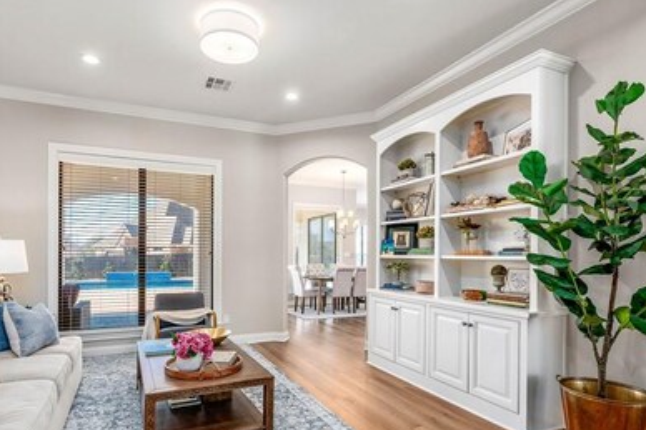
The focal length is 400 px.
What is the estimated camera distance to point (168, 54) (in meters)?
3.55

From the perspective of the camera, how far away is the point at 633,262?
257 cm

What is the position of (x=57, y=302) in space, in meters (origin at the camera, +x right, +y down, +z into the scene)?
(-3.01, 1.00, 4.14)

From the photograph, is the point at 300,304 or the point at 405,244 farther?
the point at 300,304

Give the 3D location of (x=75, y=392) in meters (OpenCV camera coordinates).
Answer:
(-2.05, 1.47, 2.96)

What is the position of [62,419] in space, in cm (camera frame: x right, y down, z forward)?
(-173, 135, 233)

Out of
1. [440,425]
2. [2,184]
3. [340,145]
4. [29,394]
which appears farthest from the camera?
[340,145]

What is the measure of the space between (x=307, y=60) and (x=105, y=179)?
2724mm

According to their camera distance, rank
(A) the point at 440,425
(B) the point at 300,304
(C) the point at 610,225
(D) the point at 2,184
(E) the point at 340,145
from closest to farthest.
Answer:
(C) the point at 610,225 → (A) the point at 440,425 → (D) the point at 2,184 → (E) the point at 340,145 → (B) the point at 300,304

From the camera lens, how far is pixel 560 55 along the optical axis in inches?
118

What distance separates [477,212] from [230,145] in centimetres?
328

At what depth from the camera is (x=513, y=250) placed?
123 inches

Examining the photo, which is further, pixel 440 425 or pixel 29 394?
pixel 440 425

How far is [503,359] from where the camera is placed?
2.81m

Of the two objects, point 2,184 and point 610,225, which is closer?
point 610,225

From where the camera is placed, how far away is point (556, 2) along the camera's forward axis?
10.2 ft

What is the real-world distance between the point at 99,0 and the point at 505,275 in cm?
362

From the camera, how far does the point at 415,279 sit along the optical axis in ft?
14.1

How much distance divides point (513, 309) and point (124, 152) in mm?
4337

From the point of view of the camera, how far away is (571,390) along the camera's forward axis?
2.32m

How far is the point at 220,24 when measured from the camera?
2927mm

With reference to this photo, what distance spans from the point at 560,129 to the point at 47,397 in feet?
12.0

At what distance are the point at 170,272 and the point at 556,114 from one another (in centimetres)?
426
